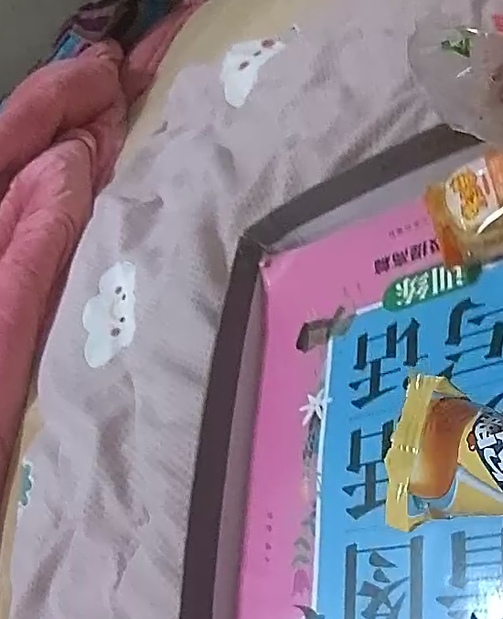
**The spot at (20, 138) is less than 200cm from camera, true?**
yep

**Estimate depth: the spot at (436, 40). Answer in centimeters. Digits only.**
14.3

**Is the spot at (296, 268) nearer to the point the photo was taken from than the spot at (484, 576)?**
nope

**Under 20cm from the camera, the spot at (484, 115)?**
yep

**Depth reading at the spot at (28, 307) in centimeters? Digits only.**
70.8

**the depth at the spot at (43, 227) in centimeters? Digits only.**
77.5

